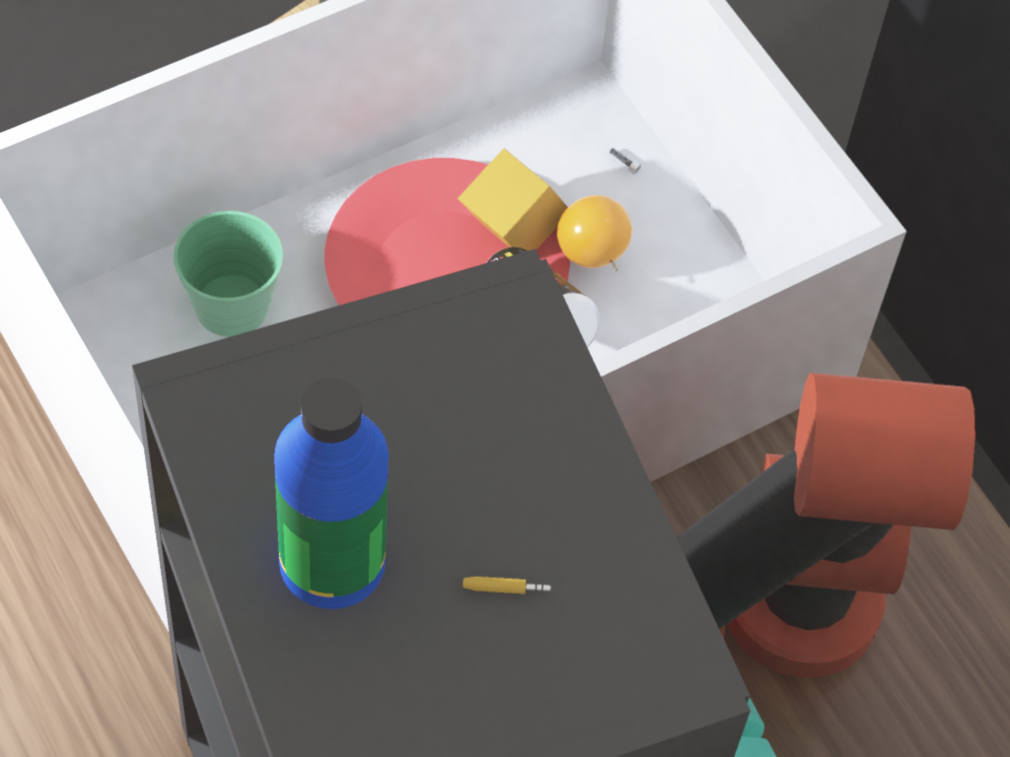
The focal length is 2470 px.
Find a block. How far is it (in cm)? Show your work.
Position in the image: (514, 202)
Opposite edges: (481, 173), (548, 234)
Apparent span = √((548 - 481)² + (234 - 173)²) = 91 px
Actual span ≈ 7.7 cm
Depth = focal length · actual span / apparent span = 2470 · 7.7 / 91 = 209.0 cm
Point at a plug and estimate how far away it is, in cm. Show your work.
Position in the image: (501, 584)
Opposite edges: (464, 582), (549, 588)
Apparent span = √((549 - 464)² + (588 - 582)²) = 85 px
Actual span ≈ 4.7 cm
Depth = focal length · actual span / apparent span = 2470 · 4.7 / 85 = 136.6 cm
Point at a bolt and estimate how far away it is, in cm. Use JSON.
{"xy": [625, 161], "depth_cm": 215.2}
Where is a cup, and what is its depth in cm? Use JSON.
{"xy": [229, 270], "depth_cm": 206.7}
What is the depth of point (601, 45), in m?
2.199
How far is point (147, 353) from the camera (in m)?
2.032
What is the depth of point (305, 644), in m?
1.336
